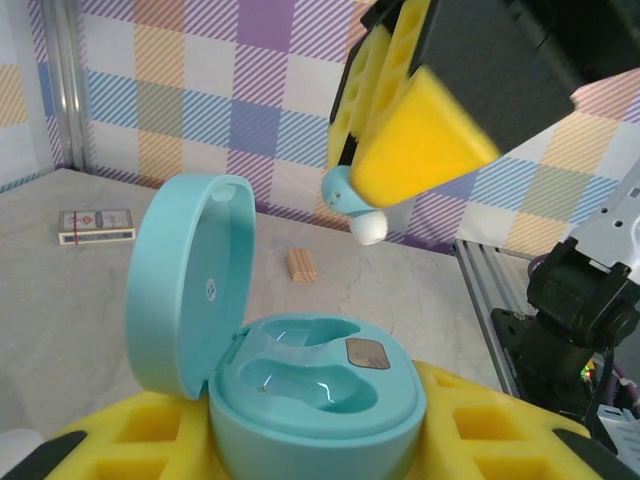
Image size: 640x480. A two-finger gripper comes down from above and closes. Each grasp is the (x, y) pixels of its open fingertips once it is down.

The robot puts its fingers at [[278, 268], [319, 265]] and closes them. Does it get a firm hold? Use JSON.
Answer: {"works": true}

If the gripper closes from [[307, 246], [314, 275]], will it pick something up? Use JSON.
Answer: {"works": false, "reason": "finger_hits_object"}

